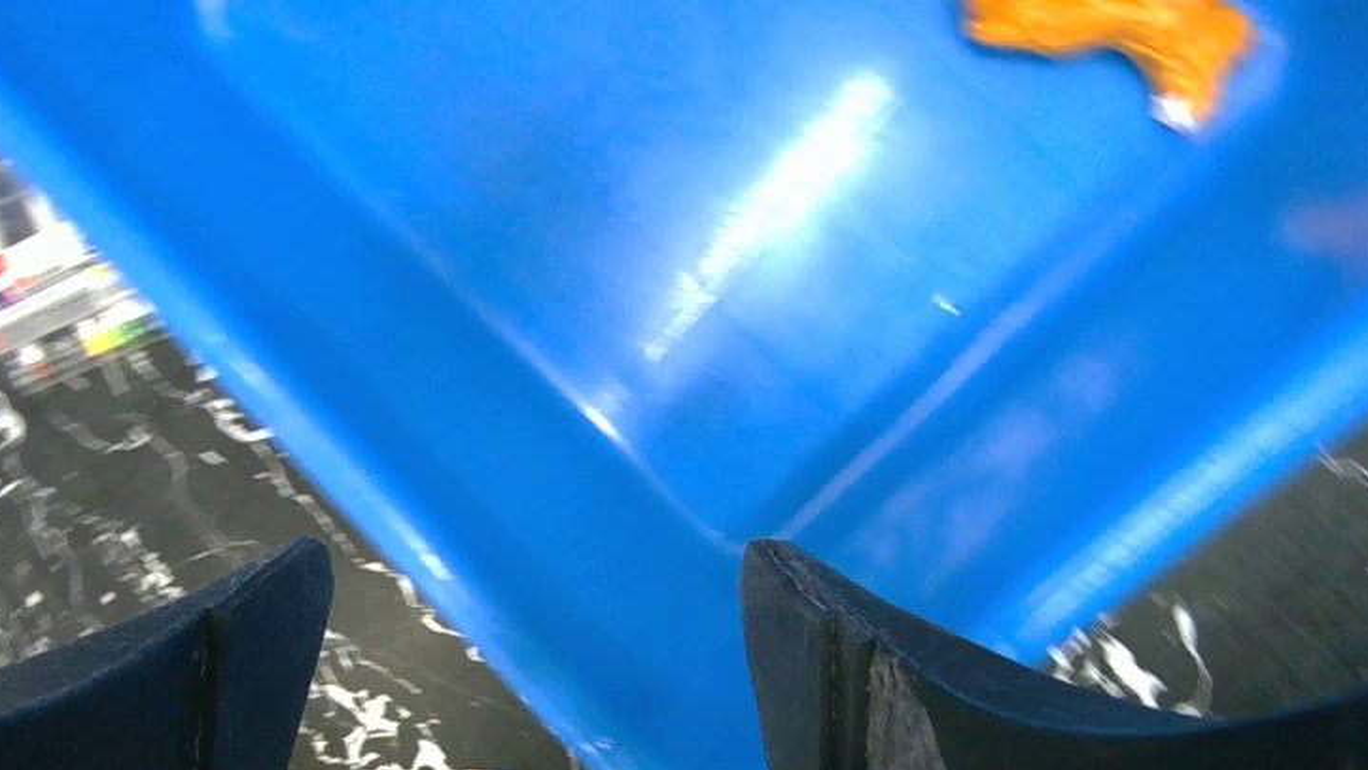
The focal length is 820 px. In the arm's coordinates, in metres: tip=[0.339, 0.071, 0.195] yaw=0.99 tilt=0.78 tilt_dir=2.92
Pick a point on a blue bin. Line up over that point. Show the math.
Blue bin: pixel (657, 279)
Where the gripper would land: (695, 439)
Offset right in the picture ~ -0.016 m
Offset up in the picture ~ 0.060 m
Picture right, in the arm's axes = (cos(yaw), sin(yaw)) = (cos(0.99), sin(0.99)) = (0.549, 0.836)
Picture up, in the arm's axes = (-sin(yaw), cos(yaw)) = (-0.836, 0.549)
Move = offset right * picture right + offset up * picture up = -0.016 * (0.549, 0.836) + 0.060 * (-0.836, 0.549) = (-0.059, 0.020) m
New position = tip + move = (0.339, 0.071) + (-0.059, 0.020) = (0.280, 0.091) m
Length of the move = sqrt((-0.059)**2 + 0.020**2) = 0.062 m
Already lined up (within 0.02 m)? 0.062 >= 0.02, so no
